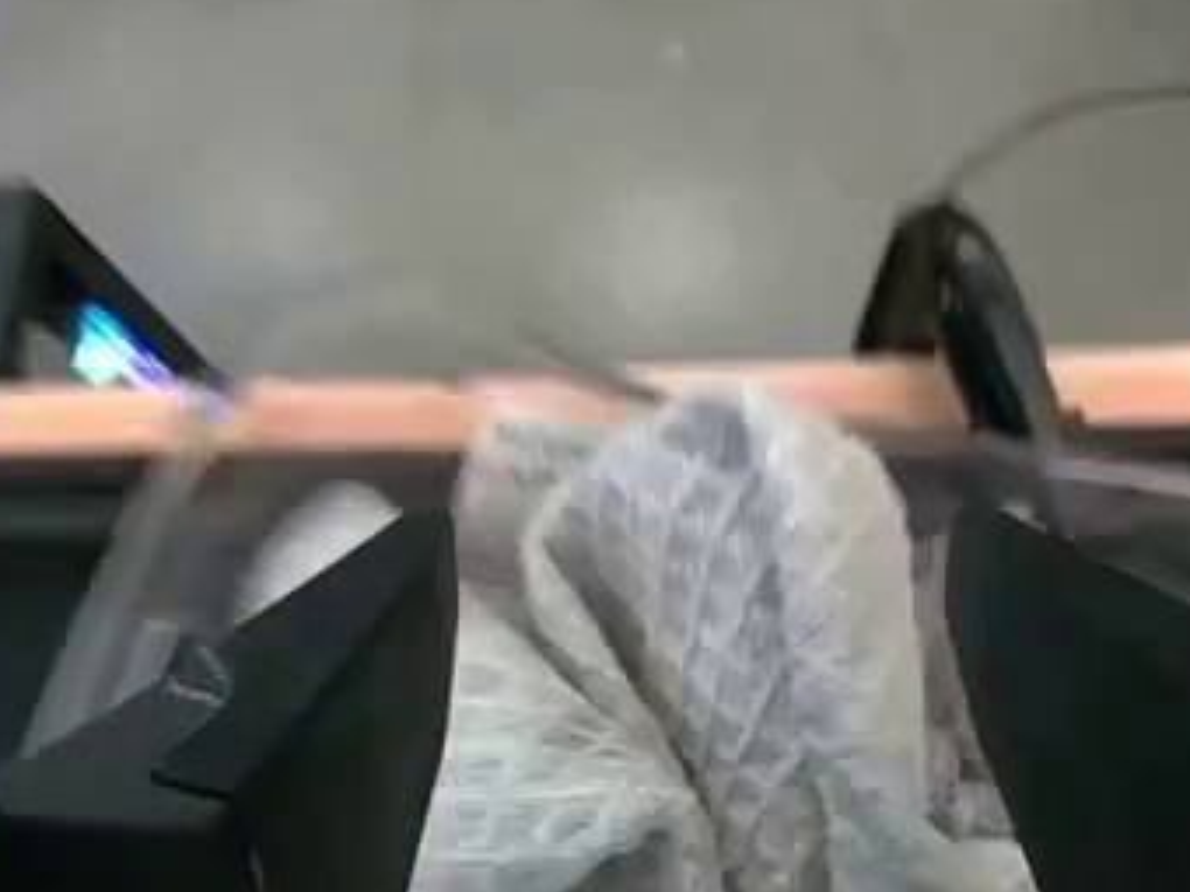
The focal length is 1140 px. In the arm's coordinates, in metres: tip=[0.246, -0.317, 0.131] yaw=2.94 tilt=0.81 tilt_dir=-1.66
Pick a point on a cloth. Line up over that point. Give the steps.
Cloth: at (715, 837)
Where the gripper would land: (747, 667)
Error right in the image ~ -0.005 m
Error up in the image ~ -0.020 m
Image right, in the arm's axes = (cos(yaw), sin(yaw)) = (cos(2.94), sin(2.94)) = (-0.980, 0.200)
Image up, in the arm's axes = (-sin(yaw), cos(yaw)) = (-0.200, -0.980)
Move = error right * image right + error up * image up = -0.005 * (-0.980, 0.200) + (-0.020) * (-0.200, -0.980) = (0.009, 0.019) m
Goal = tip + move = (0.246, -0.317) + (0.009, 0.019) = (0.255, -0.298) m
Length of the move = sqrt(0.009**2 + 0.019**2) = 0.021 m
Lined up before moving (within 0.02 m)? 0.021 >= 0.02, so no
